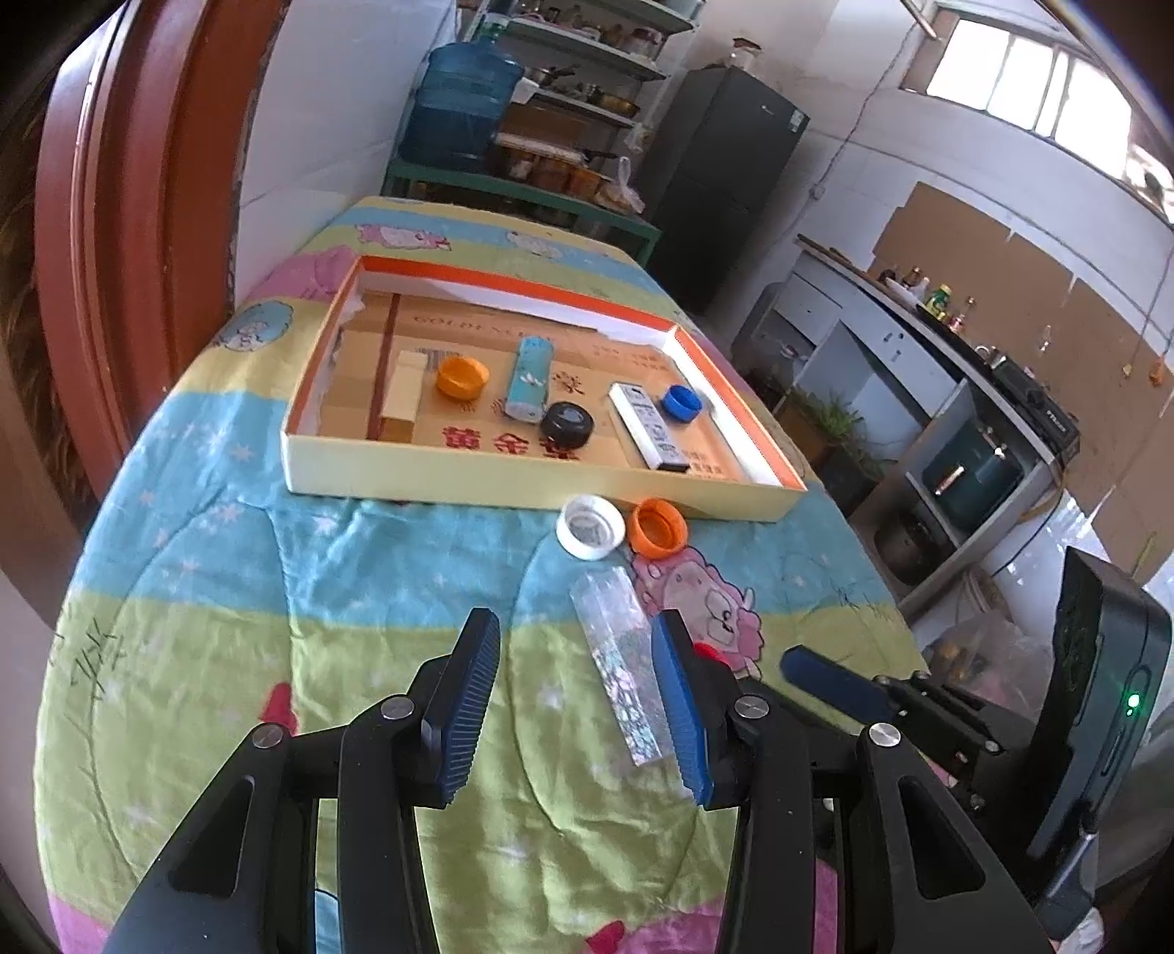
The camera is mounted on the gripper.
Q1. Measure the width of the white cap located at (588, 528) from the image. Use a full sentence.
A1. The estimated width of the white cap located at (588, 528) is 0.031 m.

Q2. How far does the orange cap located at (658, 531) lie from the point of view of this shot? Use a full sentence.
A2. The orange cap located at (658, 531) appears at a camera distance of 0.236 m.

